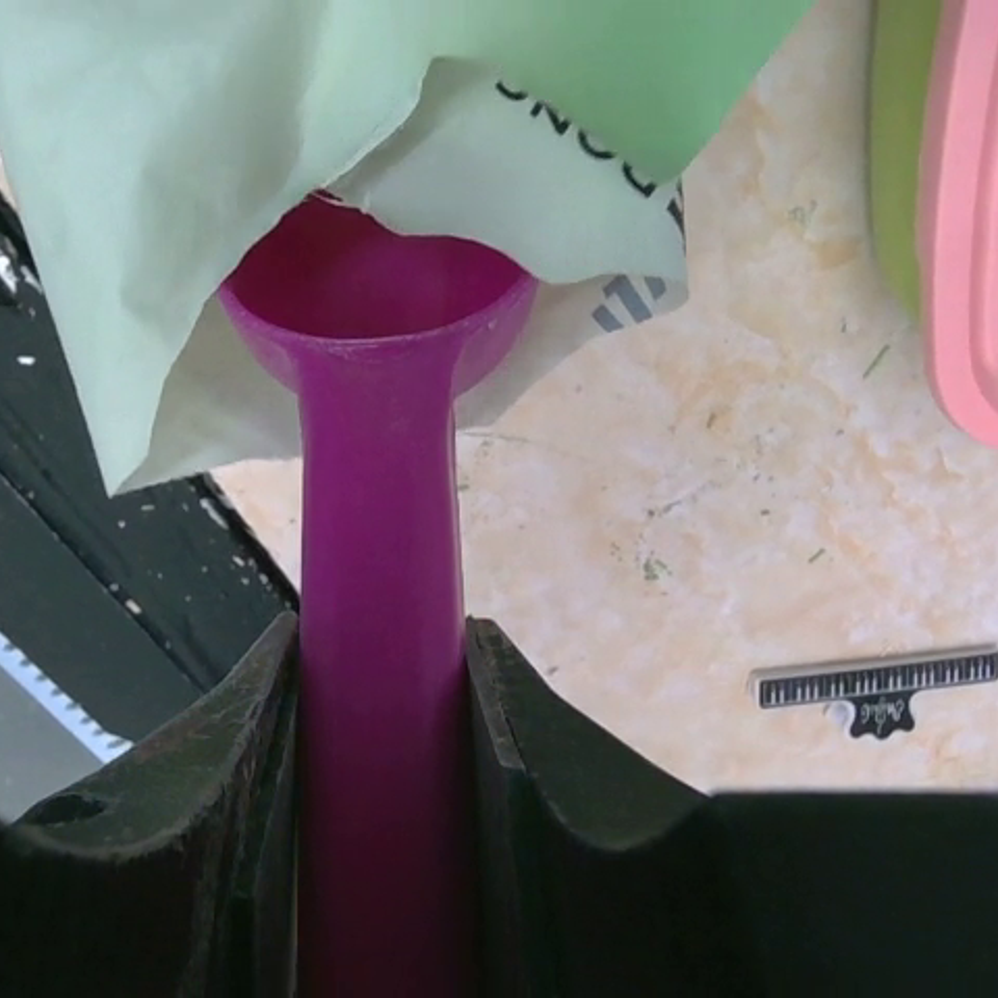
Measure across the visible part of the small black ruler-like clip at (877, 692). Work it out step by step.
Real size ≈ 4.6 cm
Edges: (874, 660), (883, 738)
Size in pixels = √((883 − 874)² + (738 − 660)²) = 79 px
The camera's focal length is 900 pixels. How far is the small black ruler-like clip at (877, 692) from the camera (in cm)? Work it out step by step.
Depth = focal length × real size ÷ size in pixels = 900 × 4.6 ÷ 79 = 52.4 cm
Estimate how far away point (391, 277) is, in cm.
14.5
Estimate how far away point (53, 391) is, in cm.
35.5
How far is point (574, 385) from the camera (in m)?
0.388
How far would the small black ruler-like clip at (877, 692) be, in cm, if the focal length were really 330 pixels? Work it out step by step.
Depth = focal length × real size ÷ size in pixels = 330 × 4.6 ÷ 79 = 19.2 cm
